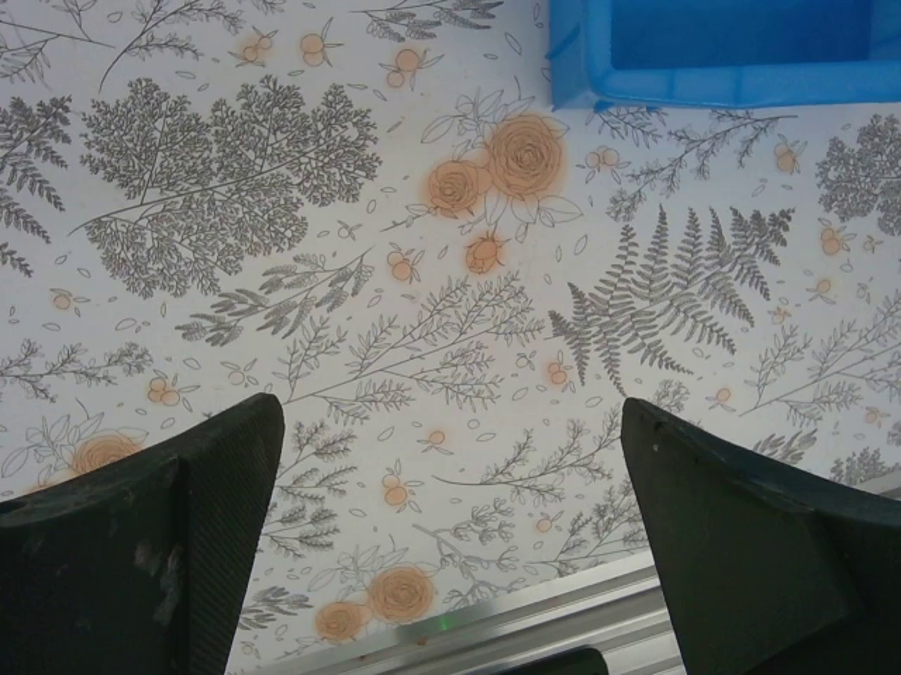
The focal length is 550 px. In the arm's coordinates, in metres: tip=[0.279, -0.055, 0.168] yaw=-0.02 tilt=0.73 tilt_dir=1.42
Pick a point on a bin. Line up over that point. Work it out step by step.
Bin: pixel (704, 56)
Where the gripper would land: (417, 329)
Gap right in the image: about 0.154 m
Gap up in the image: about 0.146 m
Image right, in the arm's axes = (cos(yaw), sin(yaw)) = (cos(-0.02), sin(-0.02)) = (1.000, -0.020)
Image up, in the arm's axes = (-sin(yaw), cos(yaw)) = (0.020, 1.000)
Move = gap right * image right + gap up * image up = 0.154 * (1.000, -0.020) + 0.146 * (0.020, 1.000) = (0.157, 0.143) m
Target = tip + move = (0.279, -0.055) + (0.157, 0.143) = (0.436, 0.088) m
Distance to move = sqrt(0.157^2 + 0.143^2) = 0.212 m
Lined up before the move (within 0.02 m)? 0.212 >= 0.02, so no
